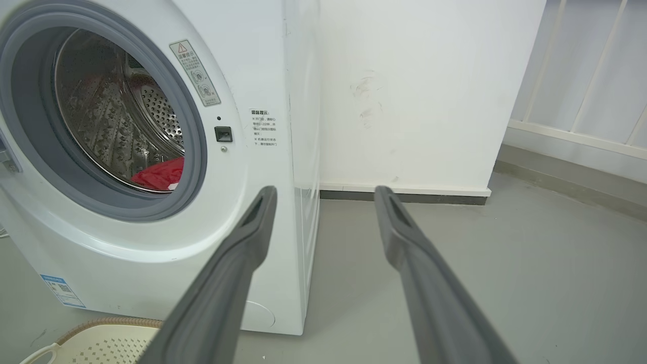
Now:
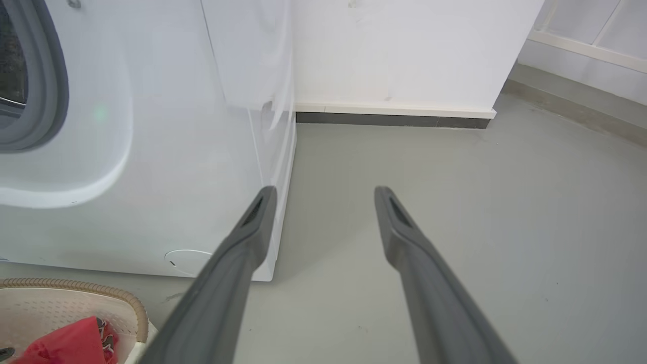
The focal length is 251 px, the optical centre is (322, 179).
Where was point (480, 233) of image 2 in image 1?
[483, 298]
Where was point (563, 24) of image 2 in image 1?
[542, 116]
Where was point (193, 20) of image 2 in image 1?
[286, 159]
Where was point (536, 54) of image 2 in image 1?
[524, 140]
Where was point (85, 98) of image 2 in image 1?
[207, 191]
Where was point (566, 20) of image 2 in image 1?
[544, 113]
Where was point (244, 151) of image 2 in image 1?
[298, 224]
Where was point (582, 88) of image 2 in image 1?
[571, 167]
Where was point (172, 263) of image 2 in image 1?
hidden
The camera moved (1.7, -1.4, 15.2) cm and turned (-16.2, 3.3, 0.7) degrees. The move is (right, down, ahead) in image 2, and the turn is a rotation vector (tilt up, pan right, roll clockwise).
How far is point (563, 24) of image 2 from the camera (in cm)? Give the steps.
In image 1: (542, 116)
Lens distortion: too large to triangulate
Depth by eye ≈ 99.1 cm
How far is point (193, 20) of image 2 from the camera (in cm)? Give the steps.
In image 1: (286, 159)
Lens distortion: small
With the camera's turn undone = (286, 159) rotated by (16.2, -3.3, -0.7) degrees = (267, 84)
Parallax in x = 267 - 193 = 74 px
Pixels from centre = 267 - 322 = -55 px
Depth = (focal length * move right - pixels from centre * move ahead) / parallax = (251 * 1.7 - (-55) * 15.2) / 74 = (426.7 - (-836)) / 74 = 1262.7 / 74 = 17.1 cm
